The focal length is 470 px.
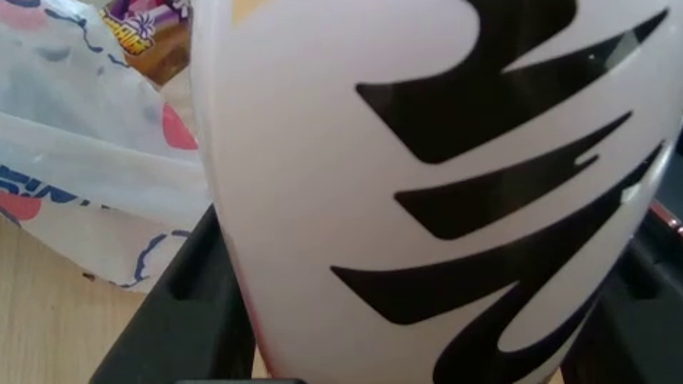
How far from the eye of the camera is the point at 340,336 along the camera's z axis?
0.234 ft

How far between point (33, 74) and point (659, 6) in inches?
6.49

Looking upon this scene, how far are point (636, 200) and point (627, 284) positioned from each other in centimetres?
2.9

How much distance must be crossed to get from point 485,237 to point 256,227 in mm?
31

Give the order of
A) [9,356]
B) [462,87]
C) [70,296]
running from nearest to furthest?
[462,87] < [9,356] < [70,296]

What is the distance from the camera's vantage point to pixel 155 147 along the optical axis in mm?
192

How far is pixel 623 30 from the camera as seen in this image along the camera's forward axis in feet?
0.17

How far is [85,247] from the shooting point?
0.21 m

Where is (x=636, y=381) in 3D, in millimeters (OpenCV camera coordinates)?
(43, 28, 66)

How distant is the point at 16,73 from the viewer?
0.478ft

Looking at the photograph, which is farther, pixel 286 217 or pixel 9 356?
pixel 9 356

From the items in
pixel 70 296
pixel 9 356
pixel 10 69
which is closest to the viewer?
pixel 10 69

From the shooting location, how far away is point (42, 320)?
202mm

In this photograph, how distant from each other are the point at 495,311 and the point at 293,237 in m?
0.03

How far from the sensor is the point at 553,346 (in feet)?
0.24

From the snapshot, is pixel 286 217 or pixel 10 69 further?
pixel 10 69

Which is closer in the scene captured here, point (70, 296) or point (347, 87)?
point (347, 87)

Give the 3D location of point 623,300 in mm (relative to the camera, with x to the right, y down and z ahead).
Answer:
(48, 19, 77)

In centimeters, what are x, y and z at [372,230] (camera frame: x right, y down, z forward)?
(0.4, 0.5, 6.0)

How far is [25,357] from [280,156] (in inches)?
7.24

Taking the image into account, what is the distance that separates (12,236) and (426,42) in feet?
0.76

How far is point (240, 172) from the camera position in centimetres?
6.1

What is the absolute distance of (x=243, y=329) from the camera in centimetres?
8.6
